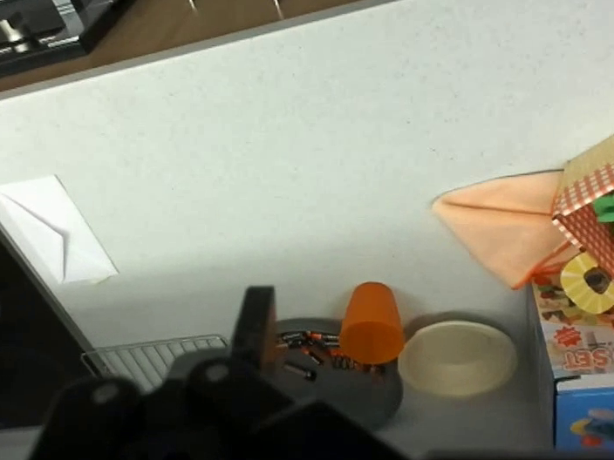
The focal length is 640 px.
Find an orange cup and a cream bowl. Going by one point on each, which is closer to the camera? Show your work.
Orange cup: pixel (371, 322), depth ≈ 75.0 cm
Cream bowl: pixel (458, 356), depth ≈ 87.5 cm
Depths: 75.0 < 87.5
Closer to the camera: orange cup
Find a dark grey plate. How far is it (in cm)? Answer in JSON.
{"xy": [359, 403], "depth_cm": 94.9}
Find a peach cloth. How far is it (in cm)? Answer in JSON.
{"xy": [507, 219], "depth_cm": 71.0}
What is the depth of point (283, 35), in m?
0.623
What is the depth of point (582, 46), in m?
0.600
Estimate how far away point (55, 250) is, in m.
0.836
